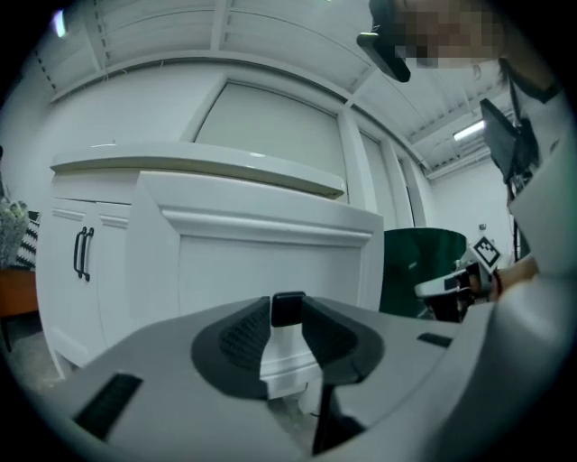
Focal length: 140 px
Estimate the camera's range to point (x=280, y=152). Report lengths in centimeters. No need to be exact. approximately 113 cm
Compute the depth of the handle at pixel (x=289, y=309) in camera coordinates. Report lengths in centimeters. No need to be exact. approximately 10 cm
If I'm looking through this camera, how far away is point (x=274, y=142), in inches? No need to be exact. approximately 44 in
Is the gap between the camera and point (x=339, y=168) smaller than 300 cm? yes
